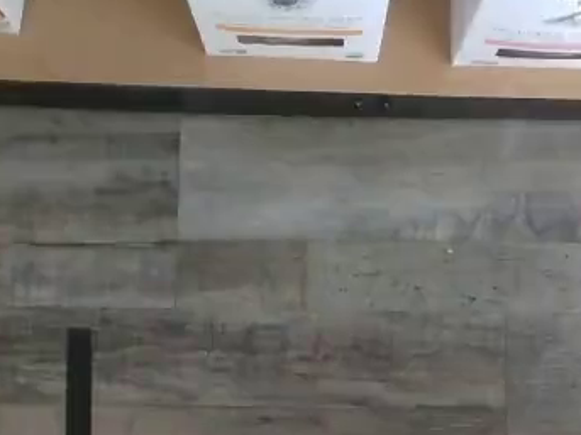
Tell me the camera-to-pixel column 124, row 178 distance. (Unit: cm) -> 78.2 centimeters or so.
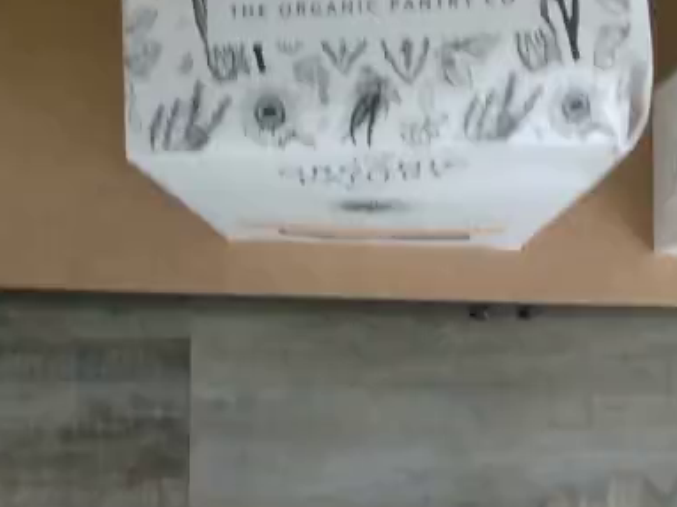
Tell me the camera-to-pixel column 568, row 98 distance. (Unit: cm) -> 25.1 centimeters or so.
